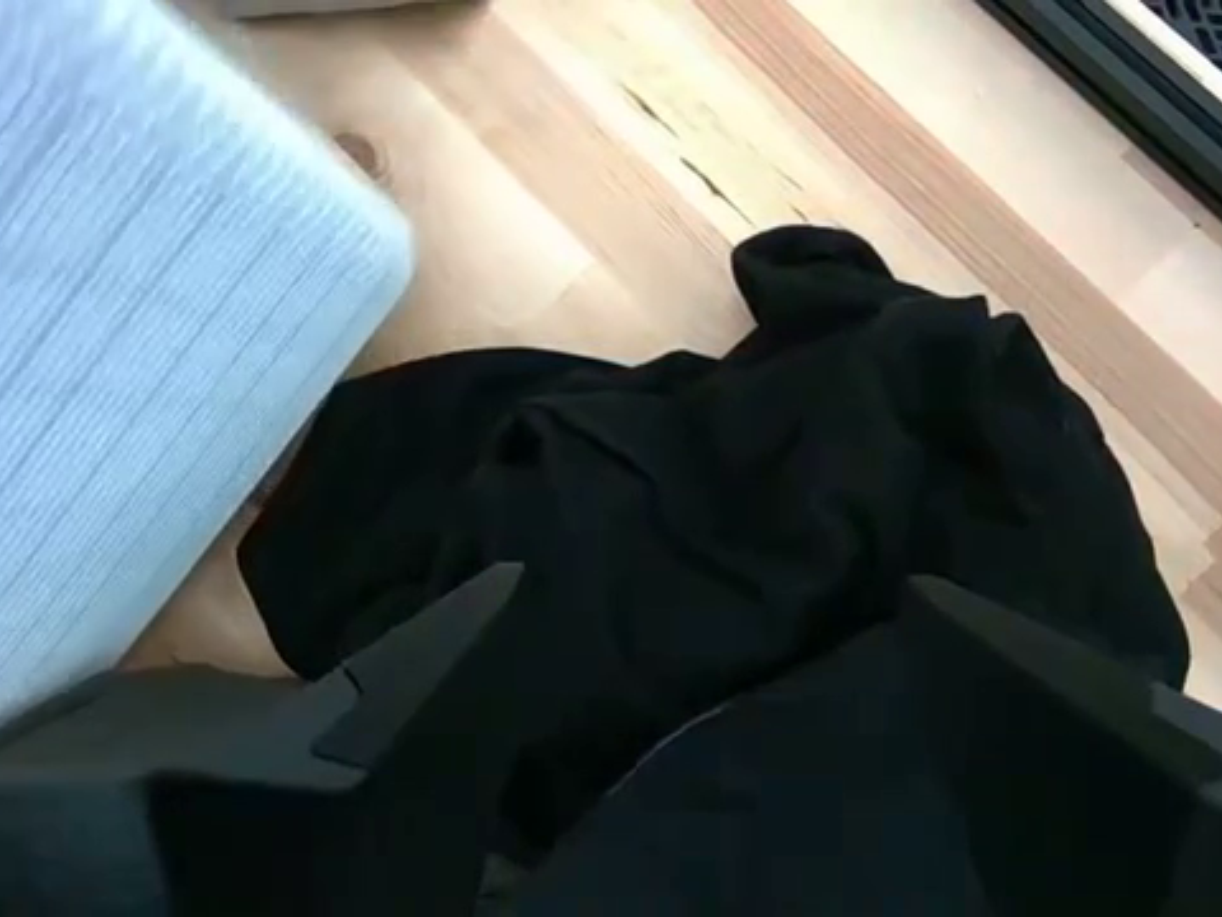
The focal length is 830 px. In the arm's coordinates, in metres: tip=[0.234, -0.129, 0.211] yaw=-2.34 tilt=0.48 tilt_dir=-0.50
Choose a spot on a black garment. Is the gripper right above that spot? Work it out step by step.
Black garment: at (767, 485)
Going straight down, the gripper lands at: (739, 575)
Offset right in the picture ~ 0.008 m
Offset up in the picture ~ 0.025 m
Picture right, in the arm's axes = (cos(yaw), sin(yaw)) = (cos(-2.34), sin(-2.34)) = (-0.696, -0.718)
Picture up, in the arm's axes = (-sin(yaw), cos(yaw)) = (0.718, -0.696)
Move = offset right * picture right + offset up * picture up = 0.008 * (-0.696, -0.718) + 0.025 * (0.718, -0.696) = (0.012, -0.023) m
Goal = tip + move = (0.234, -0.129) + (0.012, -0.023) = (0.246, -0.152) m
Length of the move = sqrt(0.012**2 + (-0.023)**2) = 0.026 m
Lined up (within 0.02 m)? 0.026 >= 0.02, so no
